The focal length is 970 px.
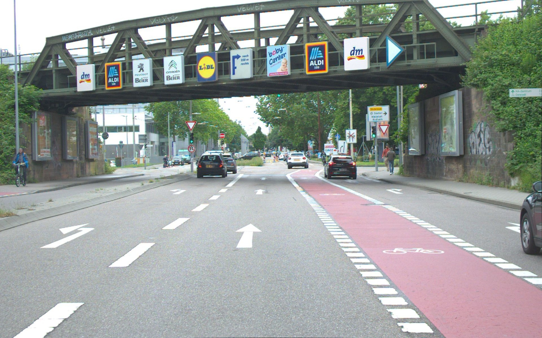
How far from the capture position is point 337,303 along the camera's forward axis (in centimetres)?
961

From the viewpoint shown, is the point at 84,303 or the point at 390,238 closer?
the point at 84,303

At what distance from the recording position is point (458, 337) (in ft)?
25.2

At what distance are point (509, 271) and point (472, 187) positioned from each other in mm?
23974

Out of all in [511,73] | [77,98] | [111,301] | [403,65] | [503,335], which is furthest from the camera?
[77,98]

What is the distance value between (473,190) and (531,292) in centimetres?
2353

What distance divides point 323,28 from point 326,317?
49126 mm

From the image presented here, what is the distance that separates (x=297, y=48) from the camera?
46805mm

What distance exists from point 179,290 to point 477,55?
109 feet

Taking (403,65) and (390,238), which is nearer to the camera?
(390,238)

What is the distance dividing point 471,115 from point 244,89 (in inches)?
718

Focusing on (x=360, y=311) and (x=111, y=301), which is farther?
(x=111, y=301)

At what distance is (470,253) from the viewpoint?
14044 mm

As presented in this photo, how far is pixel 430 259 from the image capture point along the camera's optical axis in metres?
13.3

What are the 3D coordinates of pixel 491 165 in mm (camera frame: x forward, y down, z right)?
(37632, 4, 8649)

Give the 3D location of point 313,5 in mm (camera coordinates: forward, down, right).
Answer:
(46297, -7630, 2100)

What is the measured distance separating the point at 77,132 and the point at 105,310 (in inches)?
2184

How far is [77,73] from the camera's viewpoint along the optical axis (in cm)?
5701

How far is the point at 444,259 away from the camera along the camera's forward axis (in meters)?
13.3

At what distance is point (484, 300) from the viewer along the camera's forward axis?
32.1ft

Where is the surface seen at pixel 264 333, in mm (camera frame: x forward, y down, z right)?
(8037, 1390, -38)

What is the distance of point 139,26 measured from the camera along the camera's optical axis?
52.9 m

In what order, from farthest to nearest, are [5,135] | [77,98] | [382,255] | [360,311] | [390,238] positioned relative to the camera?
[77,98]
[5,135]
[390,238]
[382,255]
[360,311]
